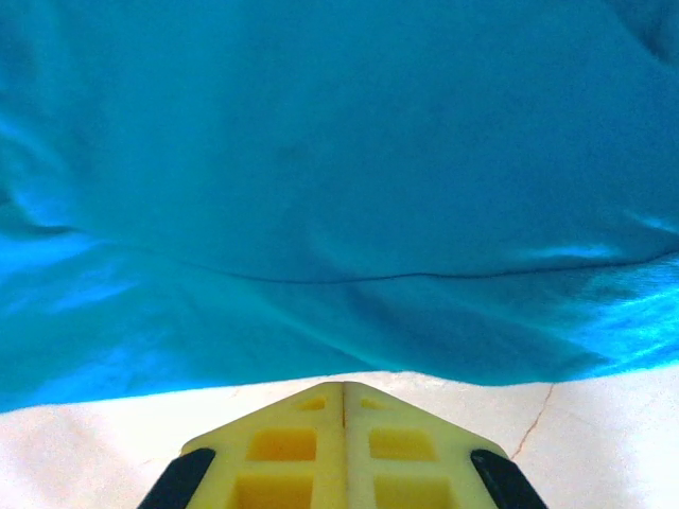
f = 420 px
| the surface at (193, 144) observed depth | 138 mm |
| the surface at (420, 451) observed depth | 73 mm |
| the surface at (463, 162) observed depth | 121 mm |
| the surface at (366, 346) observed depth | 146 mm |
